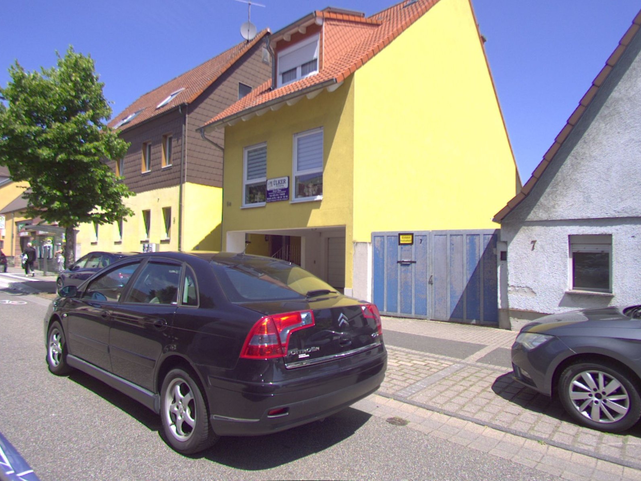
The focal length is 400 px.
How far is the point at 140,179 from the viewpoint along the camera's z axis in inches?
702

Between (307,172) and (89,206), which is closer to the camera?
(307,172)

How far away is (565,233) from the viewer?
24.5 ft

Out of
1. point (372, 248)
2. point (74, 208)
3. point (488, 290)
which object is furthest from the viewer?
point (74, 208)

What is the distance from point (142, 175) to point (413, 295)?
13798mm

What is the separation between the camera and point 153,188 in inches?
671

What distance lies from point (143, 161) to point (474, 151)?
47.2 ft

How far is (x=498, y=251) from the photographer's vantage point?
826cm

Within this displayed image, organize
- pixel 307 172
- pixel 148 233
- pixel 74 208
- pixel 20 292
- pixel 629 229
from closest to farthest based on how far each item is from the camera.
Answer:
pixel 629 229, pixel 307 172, pixel 74 208, pixel 20 292, pixel 148 233

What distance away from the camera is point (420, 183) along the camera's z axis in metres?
12.9

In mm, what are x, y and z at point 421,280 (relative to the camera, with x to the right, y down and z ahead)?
(2345, 911, 9399)

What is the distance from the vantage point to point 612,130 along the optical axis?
276 inches

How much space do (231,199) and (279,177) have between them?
2.39 meters

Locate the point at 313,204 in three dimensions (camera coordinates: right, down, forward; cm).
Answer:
(-21, -97, 1097)

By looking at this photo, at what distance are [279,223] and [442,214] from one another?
19.5 ft

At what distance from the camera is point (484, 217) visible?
1744 cm

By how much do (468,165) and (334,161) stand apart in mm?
7833

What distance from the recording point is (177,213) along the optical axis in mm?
15678

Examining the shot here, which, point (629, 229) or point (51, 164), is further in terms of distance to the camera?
point (51, 164)

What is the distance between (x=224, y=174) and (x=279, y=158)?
2.73m

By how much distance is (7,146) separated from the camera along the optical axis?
37.2 ft

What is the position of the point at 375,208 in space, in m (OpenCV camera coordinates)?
(1.48, -0.85, 10.87)

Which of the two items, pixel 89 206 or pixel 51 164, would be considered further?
pixel 89 206
